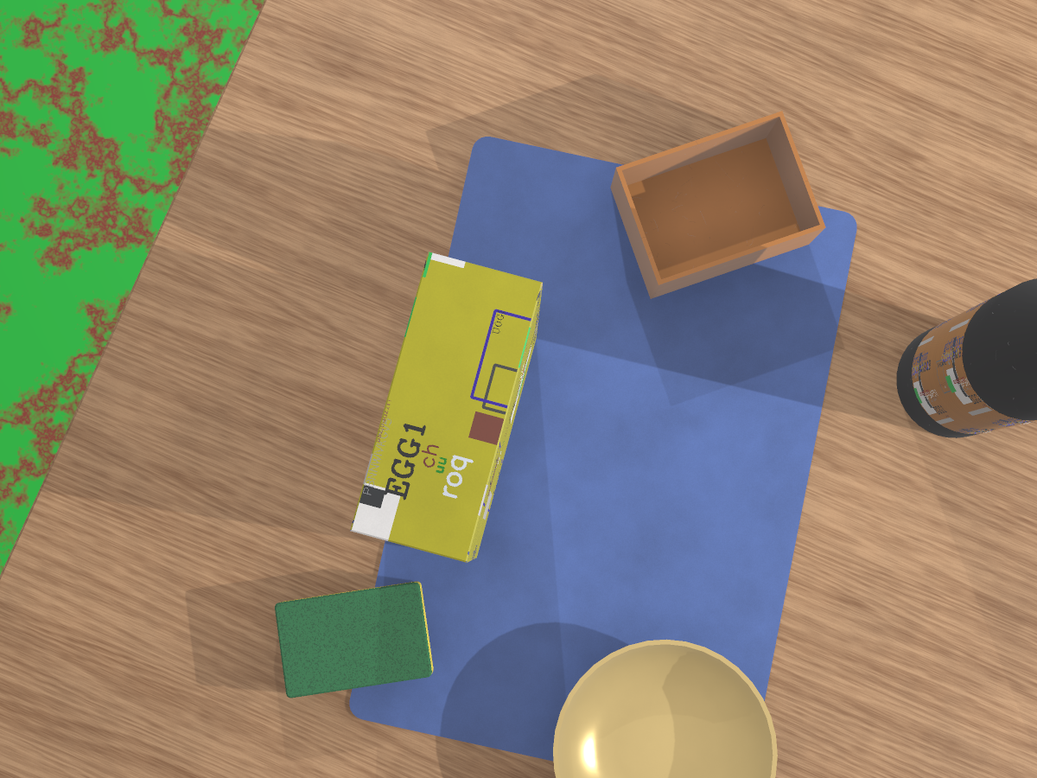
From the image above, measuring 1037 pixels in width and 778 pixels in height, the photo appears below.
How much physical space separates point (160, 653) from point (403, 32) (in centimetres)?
44.6

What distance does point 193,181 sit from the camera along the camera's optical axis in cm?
103.5

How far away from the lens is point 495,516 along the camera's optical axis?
1012 millimetres

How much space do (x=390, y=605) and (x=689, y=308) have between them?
27.9 centimetres

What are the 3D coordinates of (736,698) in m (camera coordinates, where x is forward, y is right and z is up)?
(0.983, 0.140, -0.198)

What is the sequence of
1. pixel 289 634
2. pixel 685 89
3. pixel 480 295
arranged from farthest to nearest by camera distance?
pixel 685 89 → pixel 289 634 → pixel 480 295

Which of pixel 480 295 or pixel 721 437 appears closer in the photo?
pixel 480 295

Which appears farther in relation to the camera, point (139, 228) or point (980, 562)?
point (139, 228)

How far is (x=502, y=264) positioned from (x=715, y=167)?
0.157 m

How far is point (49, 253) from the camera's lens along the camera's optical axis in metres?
1.718

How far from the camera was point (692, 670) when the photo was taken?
3.245 feet

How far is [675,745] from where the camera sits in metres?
0.994

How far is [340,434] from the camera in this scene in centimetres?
101.8

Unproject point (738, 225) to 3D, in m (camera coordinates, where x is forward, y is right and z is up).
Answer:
(1.029, 0.147, 0.110)

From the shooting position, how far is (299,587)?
1.008 m

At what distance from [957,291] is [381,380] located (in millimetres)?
391

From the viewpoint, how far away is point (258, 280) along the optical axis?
40.48 inches

